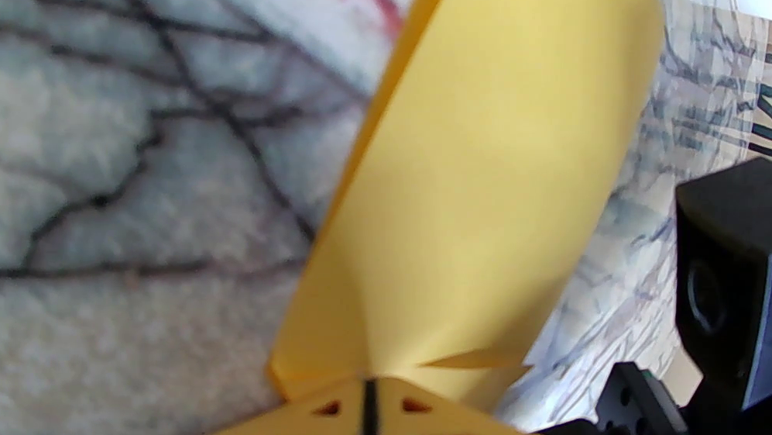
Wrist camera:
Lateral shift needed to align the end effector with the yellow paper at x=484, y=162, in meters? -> 0.028 m right.
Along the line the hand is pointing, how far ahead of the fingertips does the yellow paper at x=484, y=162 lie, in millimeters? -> 22 mm.
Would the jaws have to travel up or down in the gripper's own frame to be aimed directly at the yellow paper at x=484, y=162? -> Up.
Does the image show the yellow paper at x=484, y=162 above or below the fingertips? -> Above.
